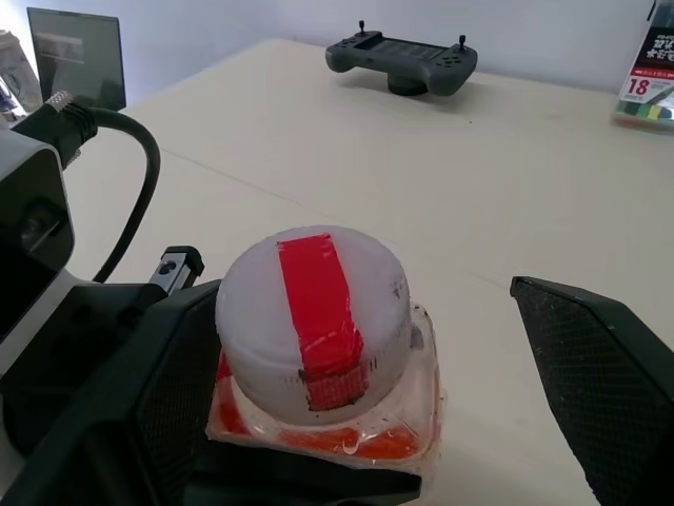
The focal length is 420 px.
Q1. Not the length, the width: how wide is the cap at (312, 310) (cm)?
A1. 3.7 centimetres

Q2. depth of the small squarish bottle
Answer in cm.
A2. 7.6 centimetres

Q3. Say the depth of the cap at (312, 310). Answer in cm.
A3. 7.7 centimetres

